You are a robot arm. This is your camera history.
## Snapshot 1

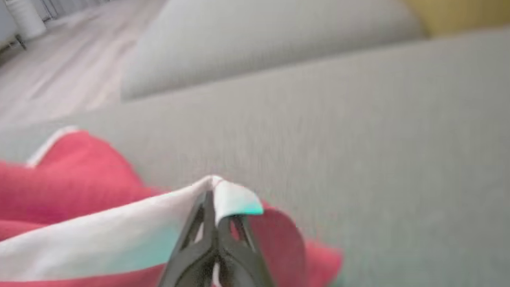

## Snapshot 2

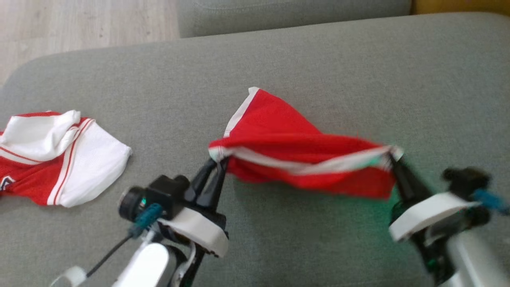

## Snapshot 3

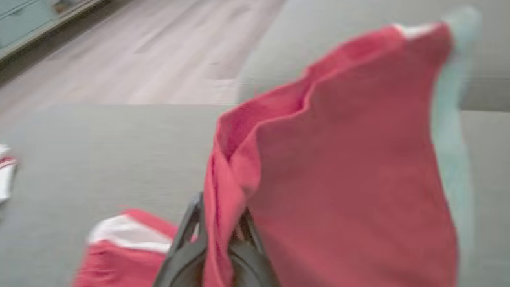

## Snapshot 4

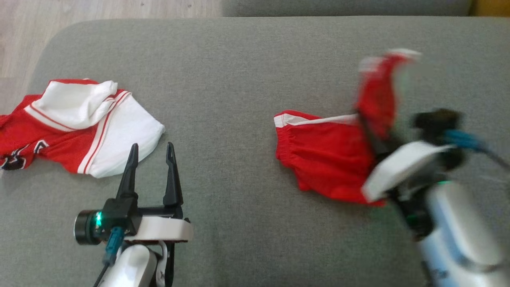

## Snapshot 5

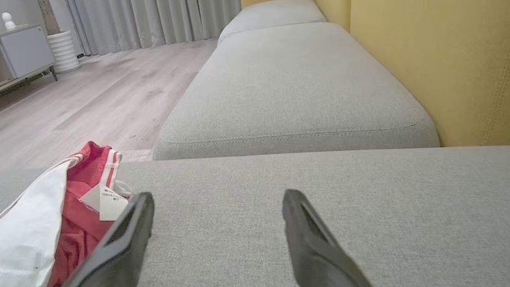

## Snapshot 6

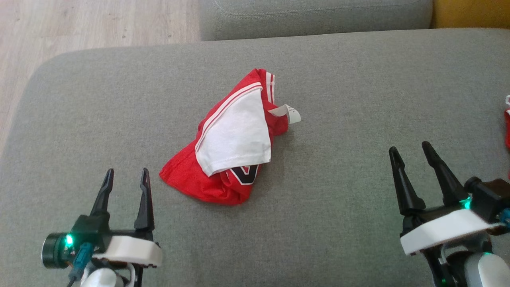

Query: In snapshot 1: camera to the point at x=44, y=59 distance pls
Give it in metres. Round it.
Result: 2.22 metres.
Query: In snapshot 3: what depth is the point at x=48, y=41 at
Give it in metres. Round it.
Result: It's about 2.36 metres away.
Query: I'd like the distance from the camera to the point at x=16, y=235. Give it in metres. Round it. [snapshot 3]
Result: Close to 0.27 metres.
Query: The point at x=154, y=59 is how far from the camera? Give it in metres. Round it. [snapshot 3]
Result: Roughly 1.63 metres.
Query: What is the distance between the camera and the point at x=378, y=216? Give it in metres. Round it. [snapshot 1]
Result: 0.20 metres.
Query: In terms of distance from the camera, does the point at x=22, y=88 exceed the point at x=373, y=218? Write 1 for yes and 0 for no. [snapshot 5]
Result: 1
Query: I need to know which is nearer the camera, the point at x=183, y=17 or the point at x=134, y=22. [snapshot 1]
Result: The point at x=183, y=17 is closer.
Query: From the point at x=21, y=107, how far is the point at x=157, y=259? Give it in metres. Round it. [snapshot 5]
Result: About 2.55 metres apart.
